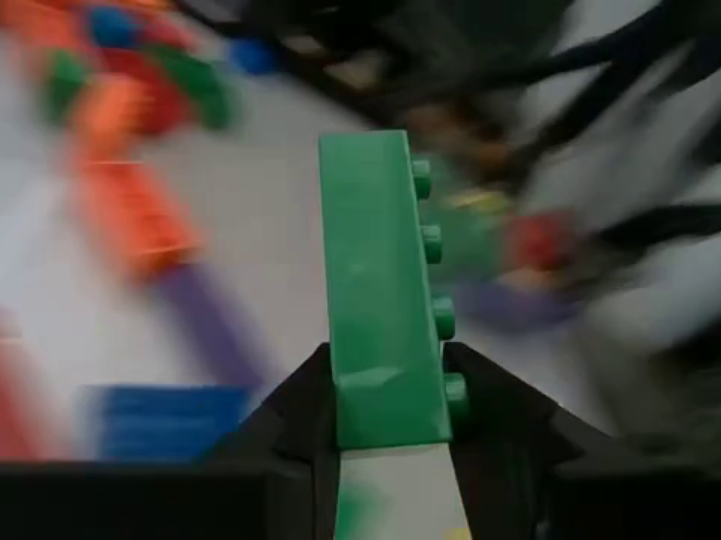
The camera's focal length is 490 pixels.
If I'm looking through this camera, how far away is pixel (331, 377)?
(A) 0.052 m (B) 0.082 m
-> (B)
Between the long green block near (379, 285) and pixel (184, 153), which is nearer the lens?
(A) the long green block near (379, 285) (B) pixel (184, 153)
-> (A)
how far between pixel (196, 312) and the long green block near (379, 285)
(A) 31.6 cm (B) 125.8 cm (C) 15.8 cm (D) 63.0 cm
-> (C)
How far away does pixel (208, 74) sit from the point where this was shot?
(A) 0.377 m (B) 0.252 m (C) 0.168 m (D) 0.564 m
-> (A)
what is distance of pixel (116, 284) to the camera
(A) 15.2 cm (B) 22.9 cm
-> (B)
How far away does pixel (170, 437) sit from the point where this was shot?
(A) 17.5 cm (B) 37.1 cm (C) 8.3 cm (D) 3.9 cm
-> (A)
